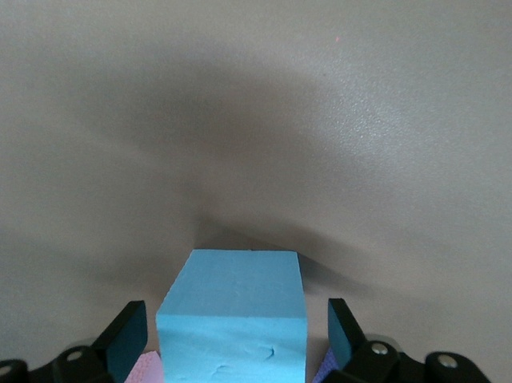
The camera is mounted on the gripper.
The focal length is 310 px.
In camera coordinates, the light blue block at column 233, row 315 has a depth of 123 mm.
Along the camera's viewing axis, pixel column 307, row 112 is 153 mm out.
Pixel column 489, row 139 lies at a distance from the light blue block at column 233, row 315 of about 148 mm.
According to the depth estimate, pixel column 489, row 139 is 152 mm from the camera.
